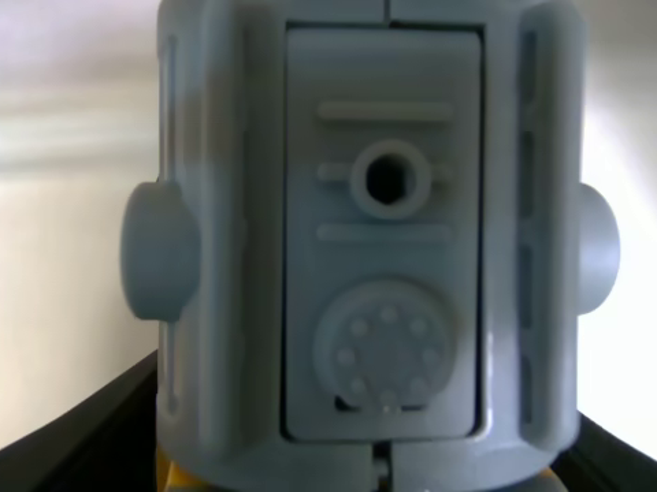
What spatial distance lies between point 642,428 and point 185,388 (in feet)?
0.38

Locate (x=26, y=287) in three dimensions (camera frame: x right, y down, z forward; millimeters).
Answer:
(-87, 12, 122)

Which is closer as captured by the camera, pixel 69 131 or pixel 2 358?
pixel 2 358

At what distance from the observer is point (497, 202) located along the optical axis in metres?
0.06

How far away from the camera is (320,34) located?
0.194 ft

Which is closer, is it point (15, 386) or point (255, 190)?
point (255, 190)

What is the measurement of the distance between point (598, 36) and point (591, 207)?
0.12 metres

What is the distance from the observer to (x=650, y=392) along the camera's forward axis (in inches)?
4.59

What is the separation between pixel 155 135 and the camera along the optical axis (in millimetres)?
137

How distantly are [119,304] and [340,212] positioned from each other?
3.54 inches

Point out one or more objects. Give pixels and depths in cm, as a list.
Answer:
- grey robot toy (372, 234): 5.8 cm

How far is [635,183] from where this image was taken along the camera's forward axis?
135 millimetres

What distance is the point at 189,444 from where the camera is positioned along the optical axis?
0.191 ft

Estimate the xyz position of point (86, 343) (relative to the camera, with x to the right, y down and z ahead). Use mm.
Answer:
(-67, 27, 118)

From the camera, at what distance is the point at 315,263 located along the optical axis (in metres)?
0.06

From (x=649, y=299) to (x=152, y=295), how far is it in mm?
128

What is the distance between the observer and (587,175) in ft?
0.44

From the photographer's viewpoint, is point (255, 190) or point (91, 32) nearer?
point (255, 190)
